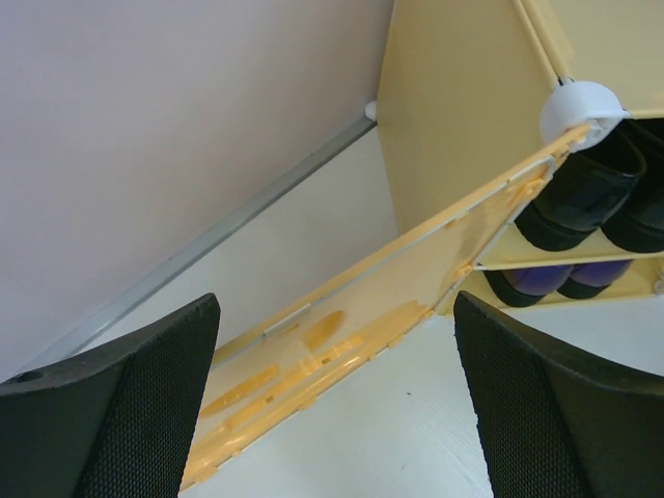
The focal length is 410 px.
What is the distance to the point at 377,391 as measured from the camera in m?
0.479

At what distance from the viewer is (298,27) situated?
1.386 ft

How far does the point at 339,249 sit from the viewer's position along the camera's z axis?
0.555m

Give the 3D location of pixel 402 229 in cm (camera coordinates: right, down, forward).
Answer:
(8.8, -2.9, 55.7)

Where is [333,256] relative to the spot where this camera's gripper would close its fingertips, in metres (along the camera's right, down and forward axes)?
(-0.004, -0.010, 0.402)

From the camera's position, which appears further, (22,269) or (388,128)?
(388,128)

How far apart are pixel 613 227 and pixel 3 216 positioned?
1.771 feet

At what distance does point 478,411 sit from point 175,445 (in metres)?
0.087

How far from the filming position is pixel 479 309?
0.398 feet

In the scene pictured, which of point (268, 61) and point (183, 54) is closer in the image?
point (183, 54)

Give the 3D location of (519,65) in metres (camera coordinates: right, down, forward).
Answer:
(0.110, -0.112, 0.243)

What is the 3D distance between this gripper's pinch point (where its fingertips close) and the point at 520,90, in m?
0.187

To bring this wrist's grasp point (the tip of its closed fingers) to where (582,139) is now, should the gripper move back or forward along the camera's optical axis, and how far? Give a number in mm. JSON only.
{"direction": "forward", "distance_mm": 54}

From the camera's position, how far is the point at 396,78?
51.7cm

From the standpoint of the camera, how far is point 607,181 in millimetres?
316

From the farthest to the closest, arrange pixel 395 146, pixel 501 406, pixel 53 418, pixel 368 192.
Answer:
pixel 368 192, pixel 395 146, pixel 501 406, pixel 53 418

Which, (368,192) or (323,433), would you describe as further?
(368,192)

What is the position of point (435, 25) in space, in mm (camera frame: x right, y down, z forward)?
(91, -209, 375)

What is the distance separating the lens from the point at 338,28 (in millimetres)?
468

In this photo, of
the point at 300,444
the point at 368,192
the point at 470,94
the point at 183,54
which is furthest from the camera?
the point at 368,192

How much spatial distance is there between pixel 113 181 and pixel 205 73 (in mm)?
135

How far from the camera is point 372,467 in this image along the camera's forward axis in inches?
17.47

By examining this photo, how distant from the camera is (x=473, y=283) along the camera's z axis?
0.530 metres

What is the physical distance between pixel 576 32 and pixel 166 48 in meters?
0.300

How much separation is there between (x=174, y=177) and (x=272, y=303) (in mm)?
191

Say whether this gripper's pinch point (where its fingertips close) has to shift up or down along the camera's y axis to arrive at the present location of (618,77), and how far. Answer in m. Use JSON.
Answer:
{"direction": "up", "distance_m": 0.112}

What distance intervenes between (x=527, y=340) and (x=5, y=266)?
0.435 meters
